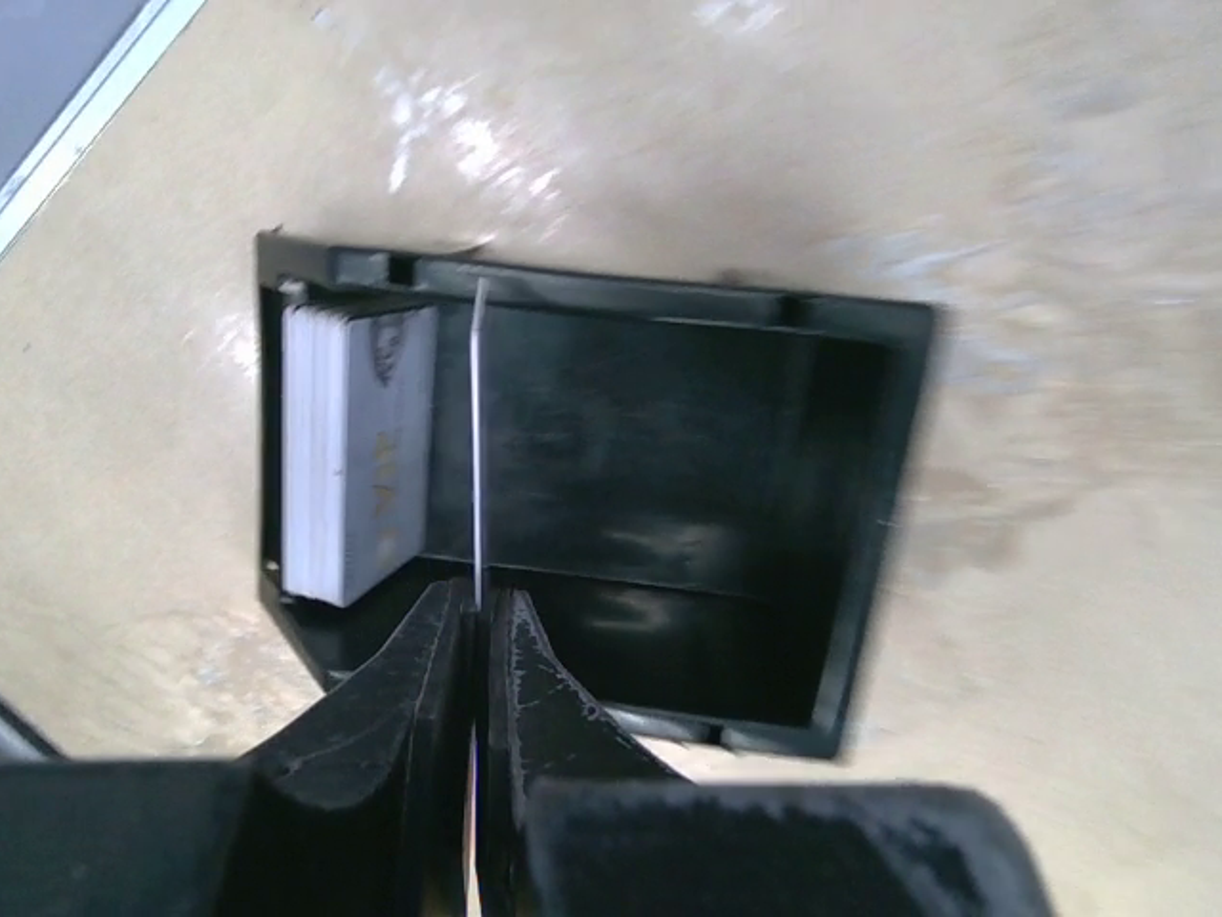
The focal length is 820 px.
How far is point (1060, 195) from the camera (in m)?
0.243
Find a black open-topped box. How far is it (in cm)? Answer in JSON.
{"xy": [701, 409], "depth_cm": 26.5}
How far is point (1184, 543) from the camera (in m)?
0.267
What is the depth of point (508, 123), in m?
0.253
